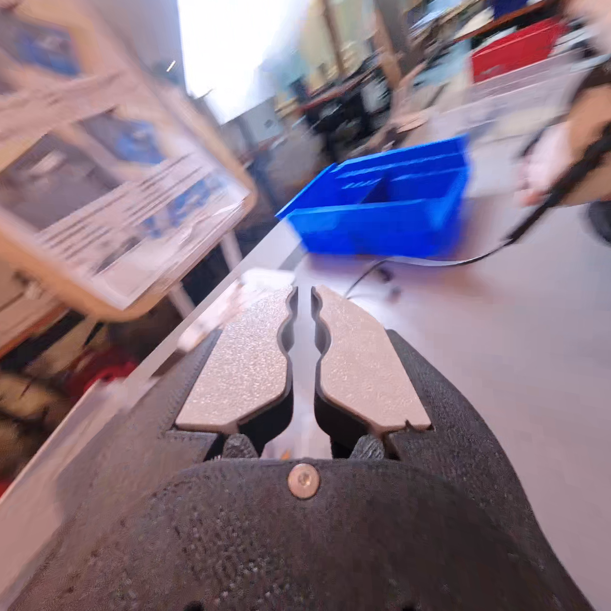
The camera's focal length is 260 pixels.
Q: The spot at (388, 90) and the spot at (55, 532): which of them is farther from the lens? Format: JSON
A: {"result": "spot at (388, 90)"}
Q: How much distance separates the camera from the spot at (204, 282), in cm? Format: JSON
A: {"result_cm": 201.7}
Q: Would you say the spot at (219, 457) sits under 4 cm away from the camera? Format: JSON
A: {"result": false}
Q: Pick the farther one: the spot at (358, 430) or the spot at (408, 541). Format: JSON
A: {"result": "spot at (358, 430)"}
